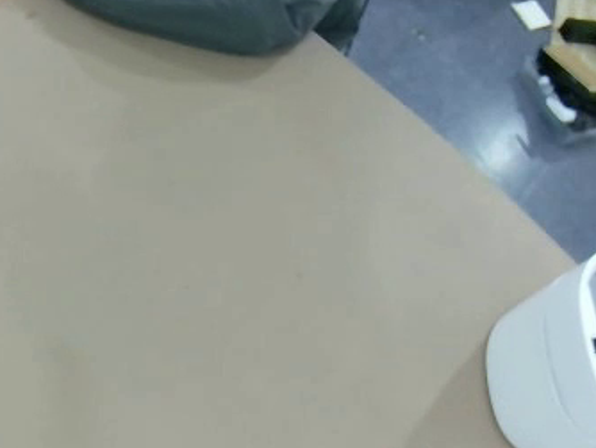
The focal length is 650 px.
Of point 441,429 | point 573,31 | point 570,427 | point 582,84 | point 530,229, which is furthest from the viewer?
point 573,31

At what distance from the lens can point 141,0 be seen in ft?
1.746

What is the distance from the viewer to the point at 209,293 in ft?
1.580

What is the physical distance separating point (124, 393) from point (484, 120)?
1.581 m

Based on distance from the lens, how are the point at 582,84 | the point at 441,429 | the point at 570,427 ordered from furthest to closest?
the point at 582,84 → the point at 441,429 → the point at 570,427

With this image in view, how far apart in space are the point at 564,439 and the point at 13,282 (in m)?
0.426

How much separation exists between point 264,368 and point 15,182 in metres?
0.247

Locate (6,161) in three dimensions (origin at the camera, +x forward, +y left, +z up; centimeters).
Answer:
(49.2, 23.6, 5.5)

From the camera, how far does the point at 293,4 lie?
1.778 feet

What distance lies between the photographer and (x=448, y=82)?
1.839 meters

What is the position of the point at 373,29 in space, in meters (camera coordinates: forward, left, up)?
(1.871, -0.234, 0.577)

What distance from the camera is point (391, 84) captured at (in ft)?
5.859

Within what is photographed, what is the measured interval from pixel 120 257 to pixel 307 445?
198 millimetres

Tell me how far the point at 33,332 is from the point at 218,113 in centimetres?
24.3

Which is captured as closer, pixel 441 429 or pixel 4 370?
pixel 4 370

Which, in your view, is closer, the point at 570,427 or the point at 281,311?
the point at 570,427

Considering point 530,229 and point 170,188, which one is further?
point 530,229

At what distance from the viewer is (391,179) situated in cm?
56.4

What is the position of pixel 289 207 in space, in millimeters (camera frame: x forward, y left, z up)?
(529, 6, 13)

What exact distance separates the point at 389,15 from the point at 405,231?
152.3 cm

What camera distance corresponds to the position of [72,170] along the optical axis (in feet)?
1.644

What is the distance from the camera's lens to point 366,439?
0.460 metres

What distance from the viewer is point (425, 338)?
50.6cm
